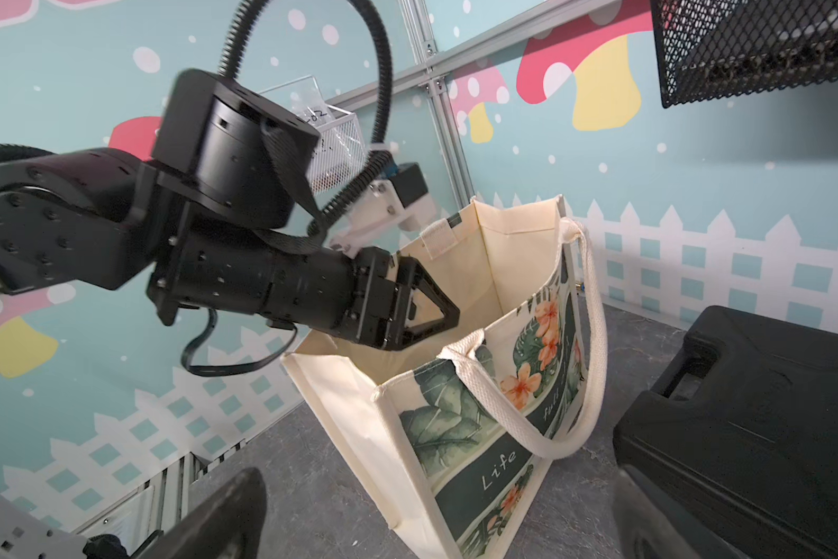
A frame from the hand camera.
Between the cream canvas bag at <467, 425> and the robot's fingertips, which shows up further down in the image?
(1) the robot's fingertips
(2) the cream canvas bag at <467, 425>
1
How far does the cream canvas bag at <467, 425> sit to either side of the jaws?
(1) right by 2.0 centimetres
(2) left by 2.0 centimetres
1
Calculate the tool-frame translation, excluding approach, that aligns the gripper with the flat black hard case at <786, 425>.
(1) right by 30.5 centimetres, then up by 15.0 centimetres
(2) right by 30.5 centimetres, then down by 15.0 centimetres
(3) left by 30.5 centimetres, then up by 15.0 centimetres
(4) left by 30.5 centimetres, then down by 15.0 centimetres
2
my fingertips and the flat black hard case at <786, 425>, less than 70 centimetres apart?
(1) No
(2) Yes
2
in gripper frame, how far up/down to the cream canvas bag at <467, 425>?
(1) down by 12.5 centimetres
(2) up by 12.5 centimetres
1
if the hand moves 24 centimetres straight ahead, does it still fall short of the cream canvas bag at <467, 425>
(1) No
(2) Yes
1
